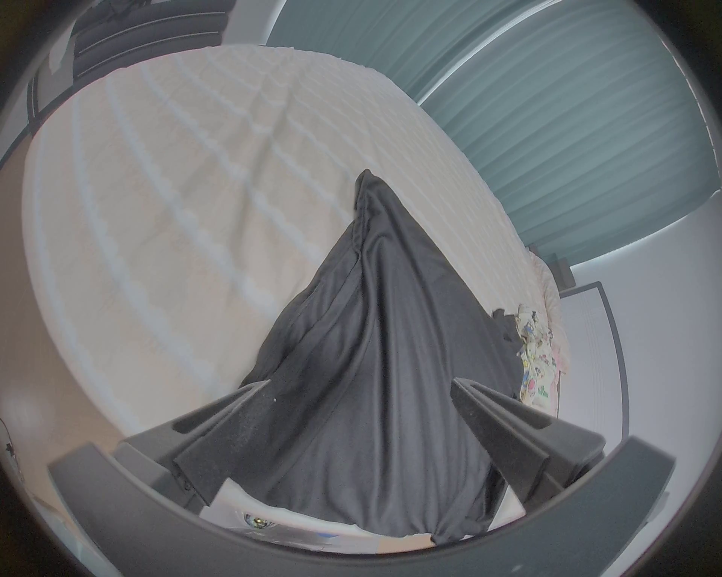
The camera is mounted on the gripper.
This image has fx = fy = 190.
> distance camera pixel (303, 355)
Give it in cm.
15.8 centimeters.
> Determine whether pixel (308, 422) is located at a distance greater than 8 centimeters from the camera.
Yes.
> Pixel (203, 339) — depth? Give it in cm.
12.5 centimeters.
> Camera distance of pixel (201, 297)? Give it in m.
0.131 meters.
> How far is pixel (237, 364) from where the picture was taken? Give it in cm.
13.4 centimeters.
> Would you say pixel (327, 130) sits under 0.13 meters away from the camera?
No.
